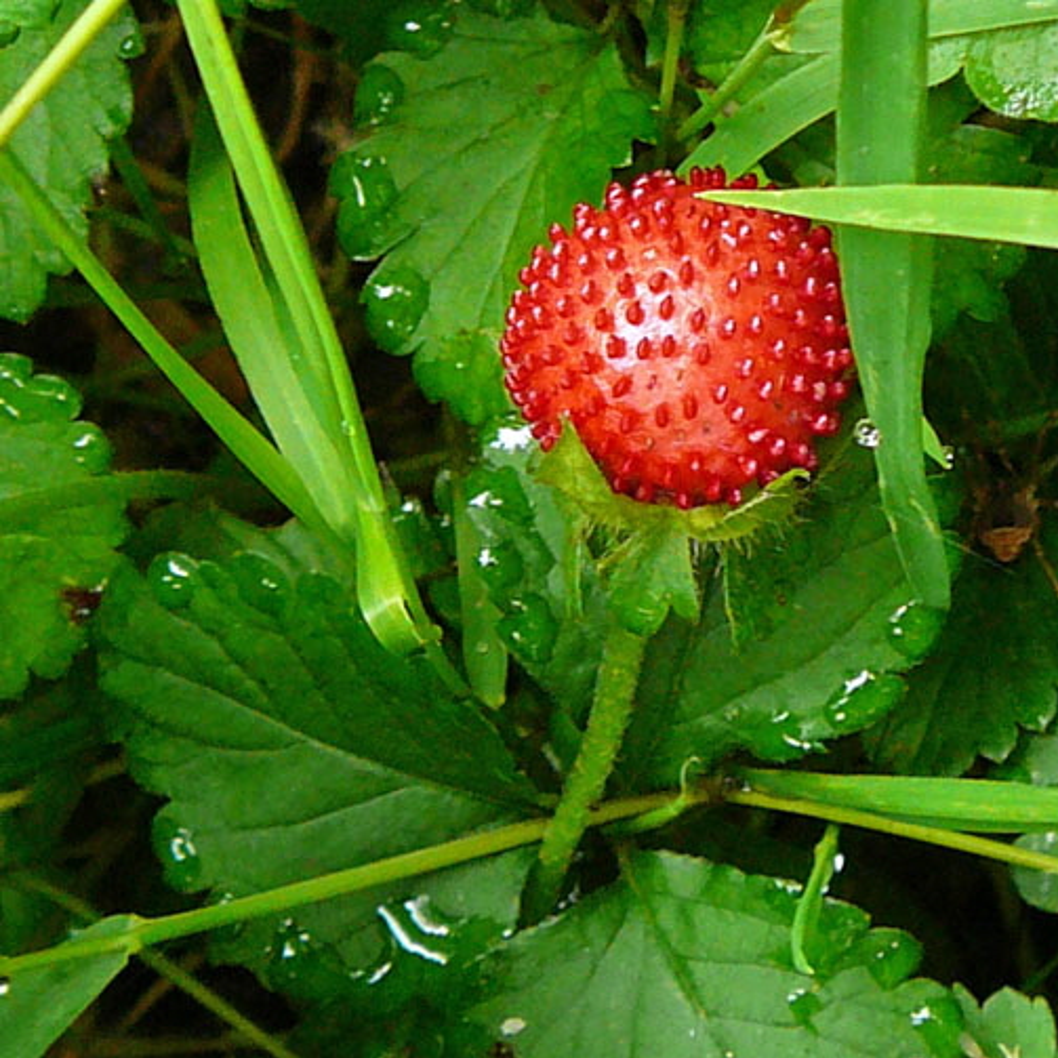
For a two-finger grasp, how wide is the mock strawberry fruit seen at [682, 341]?
=> Approx. 1.1 cm
What's the spatial distance between the green grass blade seen at [259, 329] and the trifoliate leaf seen at [306, 766]?
=> Approx. 1.7 cm
